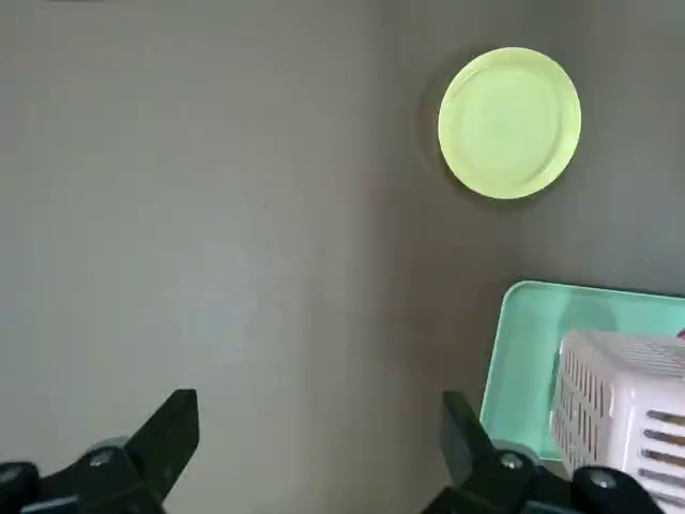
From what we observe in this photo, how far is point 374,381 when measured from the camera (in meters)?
0.59

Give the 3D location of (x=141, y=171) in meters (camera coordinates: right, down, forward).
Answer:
(-0.261, -0.117, 0.532)

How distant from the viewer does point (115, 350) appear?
0.57 meters

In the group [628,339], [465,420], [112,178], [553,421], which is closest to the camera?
[465,420]

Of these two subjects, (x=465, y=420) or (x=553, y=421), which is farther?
(x=553, y=421)

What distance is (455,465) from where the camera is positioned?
12.2 cm

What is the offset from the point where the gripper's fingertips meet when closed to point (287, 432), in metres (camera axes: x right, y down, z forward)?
(-0.074, 0.194, 0.443)

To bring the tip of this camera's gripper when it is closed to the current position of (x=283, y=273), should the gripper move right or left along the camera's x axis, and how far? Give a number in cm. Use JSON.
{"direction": "left", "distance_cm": 7.4}

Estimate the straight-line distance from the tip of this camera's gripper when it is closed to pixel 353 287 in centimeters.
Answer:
41.4

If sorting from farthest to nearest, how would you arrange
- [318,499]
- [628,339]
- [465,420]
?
1. [318,499]
2. [628,339]
3. [465,420]

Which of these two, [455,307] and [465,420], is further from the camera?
[455,307]

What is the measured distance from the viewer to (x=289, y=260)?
1.835 feet

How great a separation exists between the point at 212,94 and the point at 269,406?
427 millimetres

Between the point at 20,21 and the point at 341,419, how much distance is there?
0.65 metres

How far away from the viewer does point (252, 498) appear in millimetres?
613

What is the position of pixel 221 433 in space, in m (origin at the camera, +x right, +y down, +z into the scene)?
(-0.177, 0.245, 0.595)

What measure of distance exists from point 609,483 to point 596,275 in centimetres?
57.9

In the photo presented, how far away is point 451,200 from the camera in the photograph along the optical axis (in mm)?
556

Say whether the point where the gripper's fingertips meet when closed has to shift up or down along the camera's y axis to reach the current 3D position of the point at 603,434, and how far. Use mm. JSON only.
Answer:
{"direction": "down", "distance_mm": 97}

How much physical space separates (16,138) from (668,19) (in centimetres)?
84.2

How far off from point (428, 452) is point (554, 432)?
194 mm

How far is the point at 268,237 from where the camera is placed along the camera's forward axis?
0.55 m

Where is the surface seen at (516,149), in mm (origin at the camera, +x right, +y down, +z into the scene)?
(227, -150, 544)

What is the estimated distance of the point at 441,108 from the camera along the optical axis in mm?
519

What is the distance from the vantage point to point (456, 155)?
538 mm

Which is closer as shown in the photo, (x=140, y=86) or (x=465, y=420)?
(x=465, y=420)

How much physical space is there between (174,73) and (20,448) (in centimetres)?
56.3
